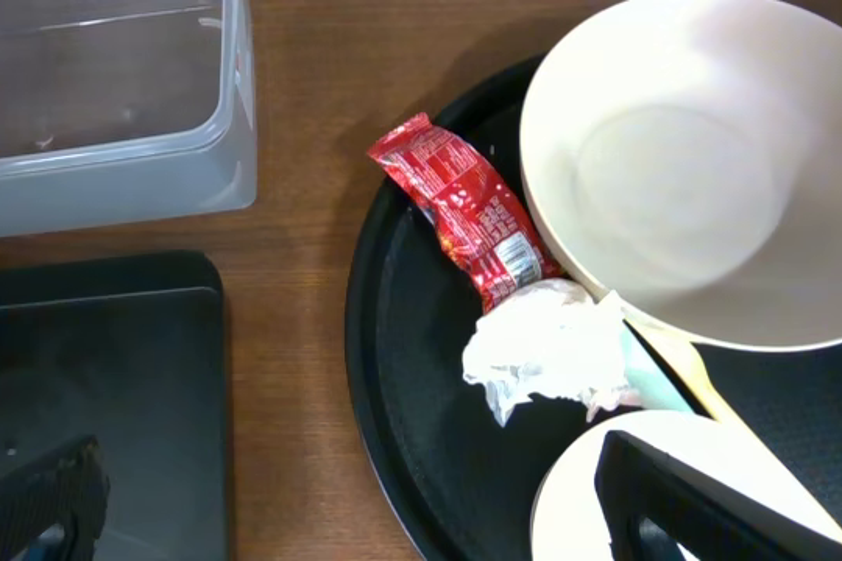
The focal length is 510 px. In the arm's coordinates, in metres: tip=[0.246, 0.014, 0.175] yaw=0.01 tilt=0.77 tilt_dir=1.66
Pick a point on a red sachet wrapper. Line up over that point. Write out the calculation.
Red sachet wrapper: at (442, 172)
Going straight down, the gripper lands at: (377, 449)
Error right in the picture: about 0.036 m
Error up in the picture: about 0.144 m
Picture right, in the arm's axes = (cos(yaw), sin(yaw)) = (cos(0.01), sin(0.01)) = (1.000, 0.010)
Picture up, in the arm's axes = (-sin(yaw), cos(yaw)) = (-0.010, 1.000)
Move = error right * picture right + error up * picture up = 0.036 * (1.000, 0.010) + 0.144 * (-0.010, 1.000) = (0.035, 0.144) m
New position = tip + move = (0.246, 0.014) + (0.035, 0.144) = (0.281, 0.158) m
Distance to move = sqrt(0.035^2 + 0.144^2) = 0.148 m
Lined up to begin with (within 0.02 m)? 0.148 >= 0.02, so no
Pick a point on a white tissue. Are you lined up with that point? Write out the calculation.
White tissue: at (543, 349)
Going straight down, the gripper lands at: (377, 449)
Error right in the picture: about 0.081 m
Error up in the picture: about 0.047 m
Picture right, in the arm's axes = (cos(yaw), sin(yaw)) = (cos(0.01), sin(0.01)) = (1.000, 0.010)
Picture up, in the arm's axes = (-sin(yaw), cos(yaw)) = (-0.010, 1.000)
Move = error right * picture right + error up * picture up = 0.081 * (1.000, 0.010) + 0.047 * (-0.010, 1.000) = (0.081, 0.048) m
New position = tip + move = (0.246, 0.014) + (0.081, 0.048) = (0.327, 0.062) m
Distance to move = sqrt(0.081^2 + 0.048^2) = 0.094 m
Lined up (within 0.02 m)? 0.094 >= 0.02, so no
